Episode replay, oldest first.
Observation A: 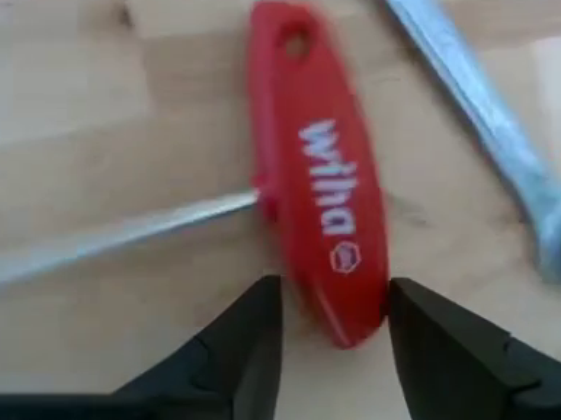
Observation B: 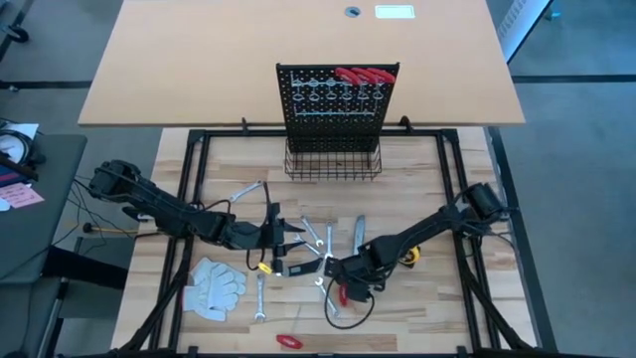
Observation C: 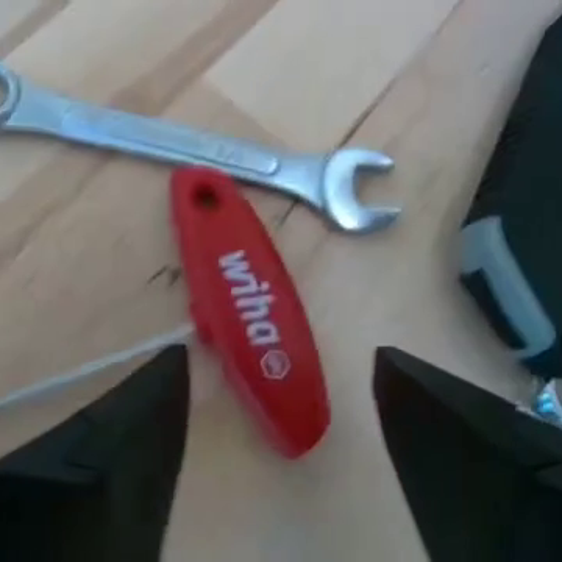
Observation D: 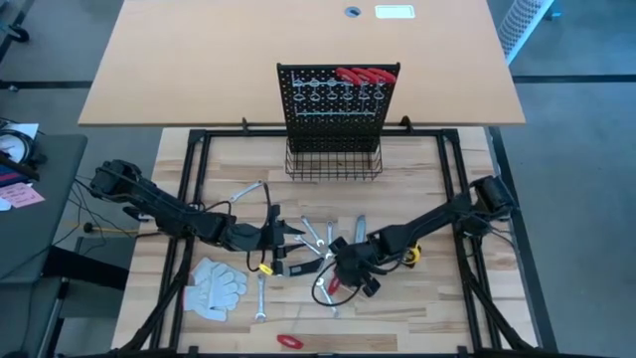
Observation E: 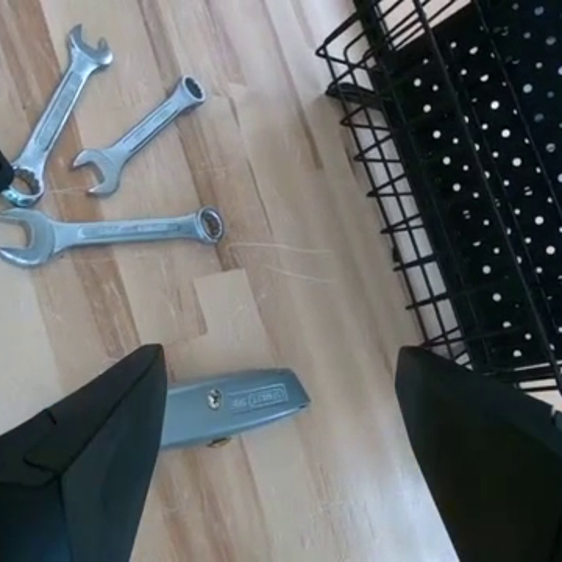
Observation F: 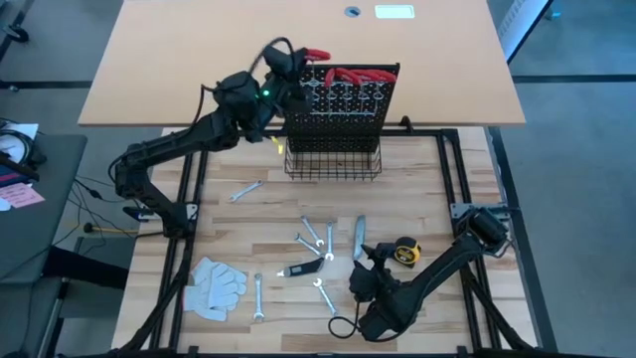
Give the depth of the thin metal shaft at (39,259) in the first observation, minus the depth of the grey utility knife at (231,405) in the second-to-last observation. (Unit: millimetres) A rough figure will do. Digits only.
-148

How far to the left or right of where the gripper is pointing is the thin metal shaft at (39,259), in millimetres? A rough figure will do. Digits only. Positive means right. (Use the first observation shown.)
-63

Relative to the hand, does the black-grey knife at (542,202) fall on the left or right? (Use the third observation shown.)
right

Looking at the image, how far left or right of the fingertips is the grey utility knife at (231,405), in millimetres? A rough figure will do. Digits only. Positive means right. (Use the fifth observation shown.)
-14

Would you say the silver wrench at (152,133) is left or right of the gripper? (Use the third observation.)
left

